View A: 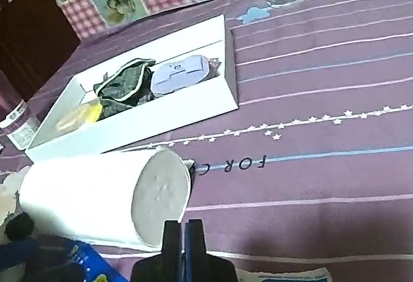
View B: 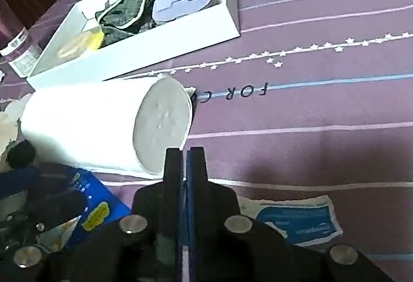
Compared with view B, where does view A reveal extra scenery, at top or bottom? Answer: top
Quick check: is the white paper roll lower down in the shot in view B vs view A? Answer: no
